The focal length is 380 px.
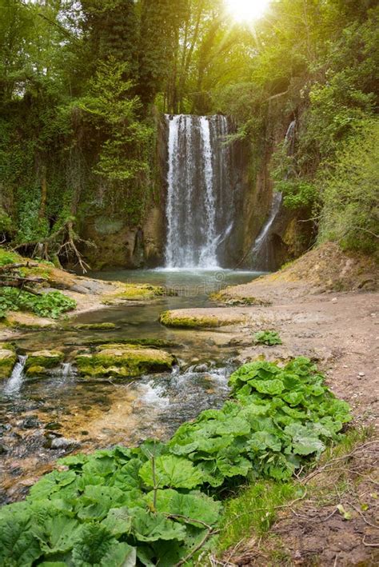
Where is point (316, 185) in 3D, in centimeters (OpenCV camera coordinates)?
(421, -324, 1252)

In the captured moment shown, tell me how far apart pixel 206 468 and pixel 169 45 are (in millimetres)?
21933

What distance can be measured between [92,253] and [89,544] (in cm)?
1771

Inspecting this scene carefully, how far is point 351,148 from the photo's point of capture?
9.83 meters

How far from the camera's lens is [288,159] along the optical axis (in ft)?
49.6

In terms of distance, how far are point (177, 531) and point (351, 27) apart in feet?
49.8

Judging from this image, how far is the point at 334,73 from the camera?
42.0 ft

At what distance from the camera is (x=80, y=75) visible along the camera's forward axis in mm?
19453

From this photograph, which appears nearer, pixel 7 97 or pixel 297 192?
pixel 297 192

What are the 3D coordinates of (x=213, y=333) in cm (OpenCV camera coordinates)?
(46, 93, 707)

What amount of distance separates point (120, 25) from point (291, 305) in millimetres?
16421

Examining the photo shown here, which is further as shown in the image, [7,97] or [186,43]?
[186,43]

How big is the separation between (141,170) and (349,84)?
10.3 m

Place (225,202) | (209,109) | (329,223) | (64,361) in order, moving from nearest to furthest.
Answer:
(64,361) < (329,223) < (225,202) < (209,109)

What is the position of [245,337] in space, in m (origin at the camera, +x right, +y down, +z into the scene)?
(0.99, 0.94, 6.62)

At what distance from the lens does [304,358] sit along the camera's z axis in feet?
15.5

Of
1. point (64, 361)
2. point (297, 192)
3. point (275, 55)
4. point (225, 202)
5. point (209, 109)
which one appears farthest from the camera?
point (209, 109)

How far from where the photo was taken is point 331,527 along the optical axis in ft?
5.96

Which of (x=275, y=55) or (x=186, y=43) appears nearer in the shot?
(x=275, y=55)

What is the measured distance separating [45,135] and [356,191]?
50.4 feet

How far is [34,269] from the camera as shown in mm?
10516

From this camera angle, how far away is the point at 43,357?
5570 mm

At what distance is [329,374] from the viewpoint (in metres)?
4.67
